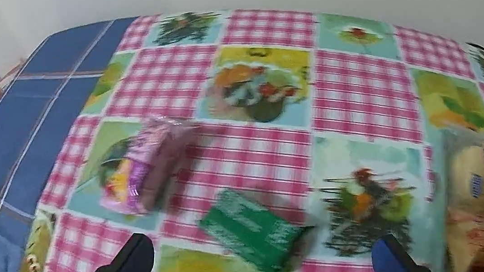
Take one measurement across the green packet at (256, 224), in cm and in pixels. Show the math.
Real size: about 4.4 cm
Opposite edges: (239, 257), (266, 206)
Apparent size = sqrt((266 - 239)^2 + (257 - 206)^2) = 58 px
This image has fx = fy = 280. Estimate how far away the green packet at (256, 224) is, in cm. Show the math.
Depth = focal length * real size / apparent size = 280 * 4.4 / 58 = 21.2 cm
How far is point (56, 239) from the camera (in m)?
0.23
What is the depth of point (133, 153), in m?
0.23
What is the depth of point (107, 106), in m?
0.31
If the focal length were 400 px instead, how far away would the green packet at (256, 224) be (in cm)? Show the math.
Depth = focal length * real size / apparent size = 400 * 4.4 / 58 = 30.3 cm
